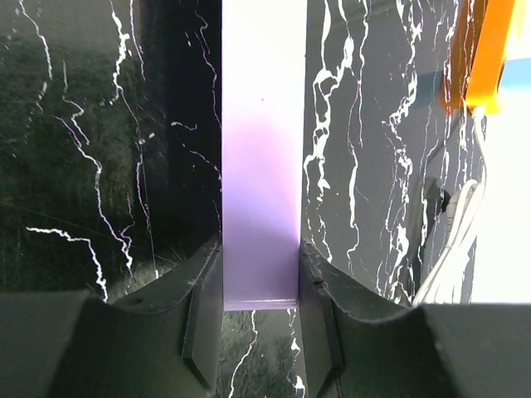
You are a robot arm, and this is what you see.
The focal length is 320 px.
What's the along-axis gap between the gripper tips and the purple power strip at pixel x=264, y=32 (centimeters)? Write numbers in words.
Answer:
four centimetres
